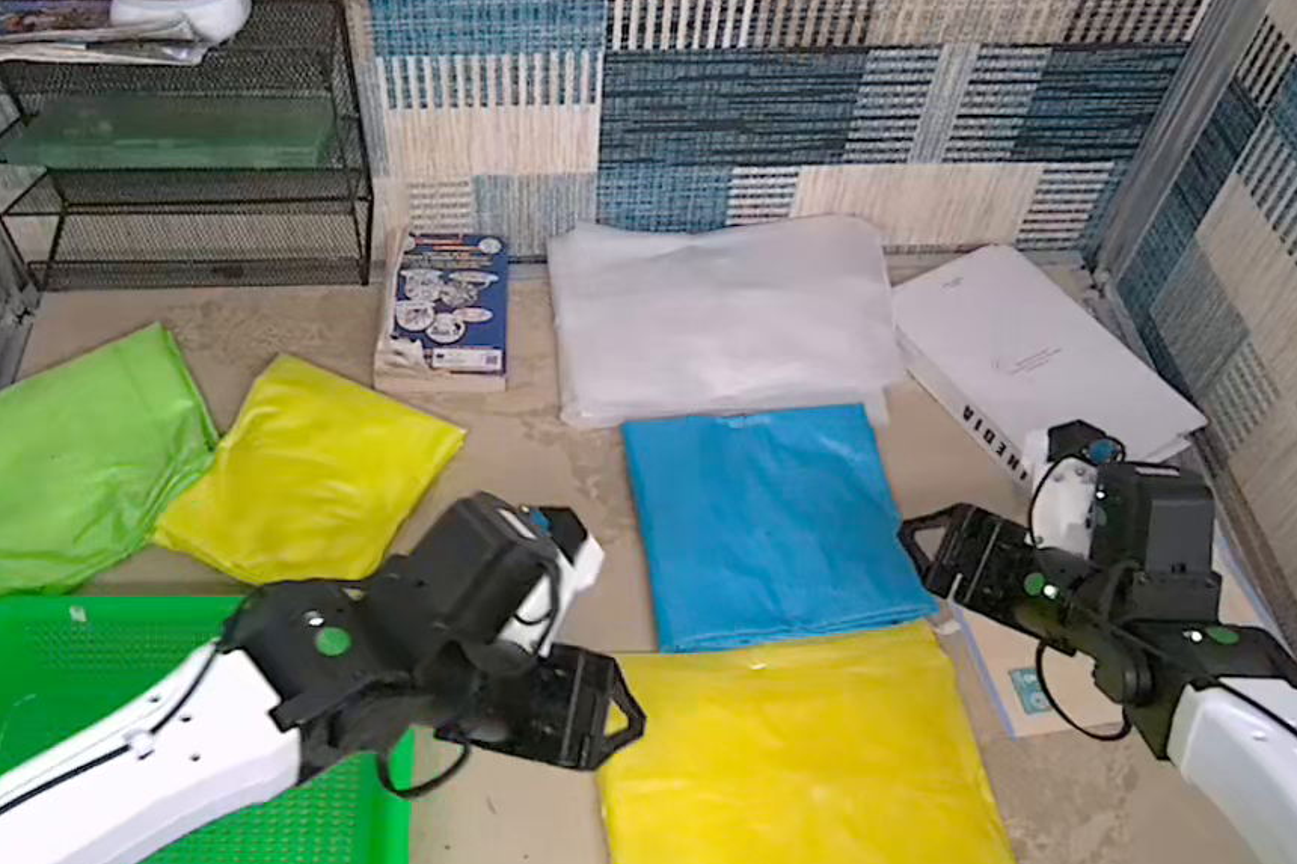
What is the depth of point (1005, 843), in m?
0.84
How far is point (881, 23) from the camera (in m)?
1.05
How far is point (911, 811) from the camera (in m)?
0.85
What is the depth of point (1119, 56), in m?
1.08
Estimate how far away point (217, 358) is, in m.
1.16
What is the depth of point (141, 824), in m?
0.46
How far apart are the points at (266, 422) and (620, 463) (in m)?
0.33
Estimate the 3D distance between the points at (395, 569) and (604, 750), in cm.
18.2
